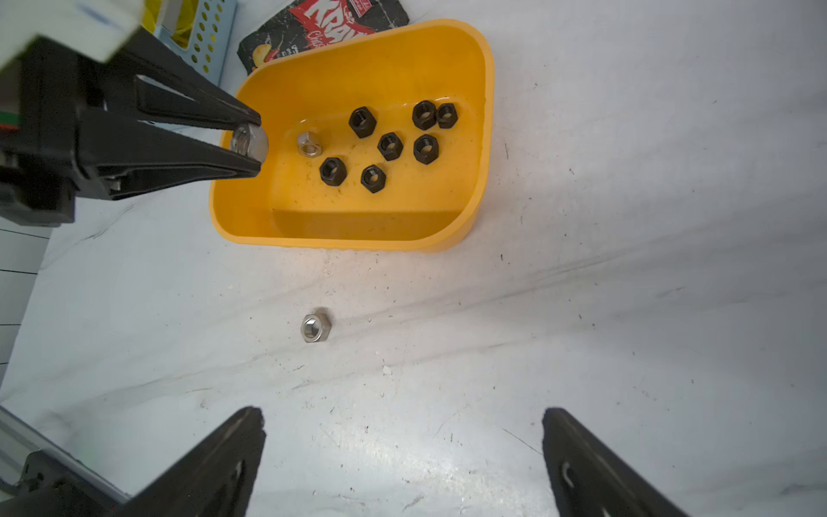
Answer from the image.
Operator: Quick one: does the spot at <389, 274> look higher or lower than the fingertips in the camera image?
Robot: Higher.
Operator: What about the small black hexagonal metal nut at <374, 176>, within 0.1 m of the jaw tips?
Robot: No.
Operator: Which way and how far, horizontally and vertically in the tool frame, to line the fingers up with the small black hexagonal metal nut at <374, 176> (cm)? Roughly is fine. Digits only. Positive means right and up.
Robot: -3, 3
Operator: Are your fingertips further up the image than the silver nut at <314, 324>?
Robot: No.
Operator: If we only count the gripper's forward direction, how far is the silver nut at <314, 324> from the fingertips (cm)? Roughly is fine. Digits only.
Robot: 15
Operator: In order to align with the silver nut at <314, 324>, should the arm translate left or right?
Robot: left
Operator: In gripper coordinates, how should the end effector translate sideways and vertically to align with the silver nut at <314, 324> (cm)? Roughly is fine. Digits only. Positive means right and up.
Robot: -8, -8
